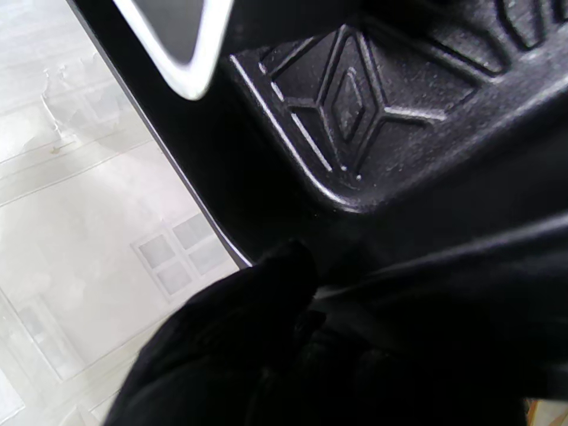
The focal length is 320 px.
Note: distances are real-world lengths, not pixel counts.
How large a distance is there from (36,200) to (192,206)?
0.189 metres

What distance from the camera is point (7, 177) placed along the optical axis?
41.1cm

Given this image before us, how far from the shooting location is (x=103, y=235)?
1.419 ft

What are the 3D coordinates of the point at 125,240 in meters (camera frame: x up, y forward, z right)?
(-0.038, 0.440, -0.214)

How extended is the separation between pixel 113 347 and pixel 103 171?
0.758 feet

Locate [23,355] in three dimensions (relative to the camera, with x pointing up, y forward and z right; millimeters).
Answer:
(-166, 373, -302)

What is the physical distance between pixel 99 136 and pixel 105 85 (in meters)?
0.081

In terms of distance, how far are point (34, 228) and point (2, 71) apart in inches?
8.82

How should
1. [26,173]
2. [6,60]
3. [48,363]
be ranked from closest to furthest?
[48,363]
[26,173]
[6,60]

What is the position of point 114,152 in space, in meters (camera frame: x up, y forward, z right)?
(0.083, 0.455, -0.233)

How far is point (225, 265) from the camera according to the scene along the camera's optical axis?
47.7 cm

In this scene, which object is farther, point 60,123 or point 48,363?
point 60,123

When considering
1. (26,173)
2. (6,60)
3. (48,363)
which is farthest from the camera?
(6,60)

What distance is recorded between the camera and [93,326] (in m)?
0.404

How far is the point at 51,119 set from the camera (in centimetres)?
44.4

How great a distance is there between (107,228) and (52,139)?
137 mm

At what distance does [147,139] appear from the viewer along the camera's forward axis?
0.471 meters

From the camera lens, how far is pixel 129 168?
457 millimetres

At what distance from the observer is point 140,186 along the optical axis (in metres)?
0.458

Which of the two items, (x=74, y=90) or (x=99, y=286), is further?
(x=74, y=90)

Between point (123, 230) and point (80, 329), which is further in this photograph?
point (123, 230)

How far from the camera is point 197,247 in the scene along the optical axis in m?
0.470

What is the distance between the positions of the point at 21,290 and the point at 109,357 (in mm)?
130
